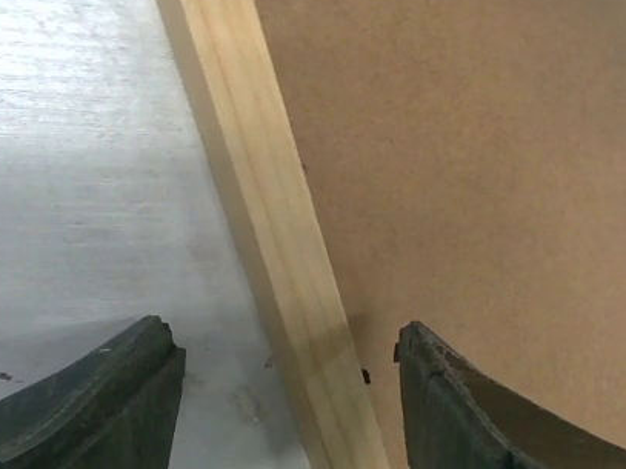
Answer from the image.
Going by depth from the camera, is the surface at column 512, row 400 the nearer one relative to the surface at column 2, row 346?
yes

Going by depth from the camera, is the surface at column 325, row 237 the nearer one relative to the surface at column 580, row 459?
no

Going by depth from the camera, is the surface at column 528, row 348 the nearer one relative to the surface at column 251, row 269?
no

